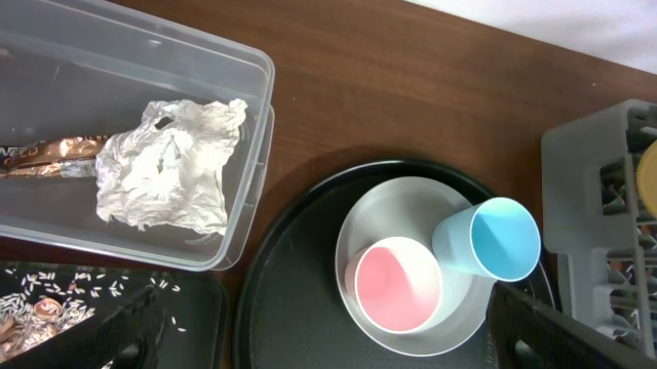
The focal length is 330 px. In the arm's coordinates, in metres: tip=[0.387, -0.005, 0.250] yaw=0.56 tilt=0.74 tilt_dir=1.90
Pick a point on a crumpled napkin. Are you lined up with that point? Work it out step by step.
Crumpled napkin: at (168, 163)
Where the gripper would land if lowered vertically: (276, 281)
Offset right in the picture: about -0.103 m
Offset up in the picture: about 0.101 m
Picture right, in the arm's axes = (cos(yaw), sin(yaw)) = (cos(0.56), sin(0.56)) = (0.847, 0.531)
Picture up, in the arm's axes = (-sin(yaw), cos(yaw)) = (-0.531, 0.847)
Move = offset right * picture right + offset up * picture up = -0.103 * (0.847, 0.531) + 0.101 * (-0.531, 0.847) = (-0.141, 0.031) m
Goal = tip + move = (0.387, -0.005) + (-0.141, 0.031) = (0.246, 0.026) m
Distance to move = sqrt((-0.141)^2 + 0.031^2) = 0.144 m
Lined up (within 0.02 m)? 0.144 >= 0.02, so no
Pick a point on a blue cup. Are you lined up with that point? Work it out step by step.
Blue cup: at (504, 241)
Where the gripper would land if lowered vertically: (276, 281)
Offset right in the picture: about 0.228 m
Offset up in the picture: about 0.042 m
Picture right, in the arm's axes = (cos(yaw), sin(yaw)) = (cos(0.56), sin(0.56)) = (0.847, 0.531)
Picture up, in the arm's axes = (-sin(yaw), cos(yaw)) = (-0.531, 0.847)
Move = offset right * picture right + offset up * picture up = 0.228 * (0.847, 0.531) + 0.042 * (-0.531, 0.847) = (0.171, 0.157) m
Goal = tip + move = (0.387, -0.005) + (0.171, 0.157) = (0.558, 0.152) m
Distance to move = sqrt(0.171^2 + 0.157^2) = 0.232 m
Lined up (within 0.02 m)? 0.232 >= 0.02, so no
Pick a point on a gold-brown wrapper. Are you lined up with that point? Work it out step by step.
Gold-brown wrapper: at (51, 155)
Where the gripper would land if lowered vertically: (276, 281)
Offset right in the picture: about -0.207 m
Offset up in the picture: about 0.107 m
Picture right, in the arm's axes = (cos(yaw), sin(yaw)) = (cos(0.56), sin(0.56)) = (0.847, 0.531)
Picture up, in the arm's axes = (-sin(yaw), cos(yaw)) = (-0.531, 0.847)
Move = offset right * picture right + offset up * picture up = -0.207 * (0.847, 0.531) + 0.107 * (-0.531, 0.847) = (-0.232, -0.019) m
Goal = tip + move = (0.387, -0.005) + (-0.232, -0.019) = (0.155, -0.024) m
Distance to move = sqrt((-0.232)^2 + (-0.019)^2) = 0.233 m
Lined up (within 0.02 m)? 0.233 >= 0.02, so no
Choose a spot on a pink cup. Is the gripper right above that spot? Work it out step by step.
Pink cup: at (395, 285)
Where the gripper would land if lowered vertically: (276, 281)
Offset right in the picture: about 0.098 m
Offset up in the picture: about -0.001 m
Picture right, in the arm's axes = (cos(yaw), sin(yaw)) = (cos(0.56), sin(0.56)) = (0.847, 0.531)
Picture up, in the arm's axes = (-sin(yaw), cos(yaw)) = (-0.531, 0.847)
Move = offset right * picture right + offset up * picture up = 0.098 * (0.847, 0.531) + (-0.001) * (-0.531, 0.847) = (0.084, 0.051) m
Goal = tip + move = (0.387, -0.005) + (0.084, 0.051) = (0.471, 0.046) m
Distance to move = sqrt(0.084^2 + 0.051^2) = 0.098 m
Lined up (within 0.02 m)? 0.098 >= 0.02, so no
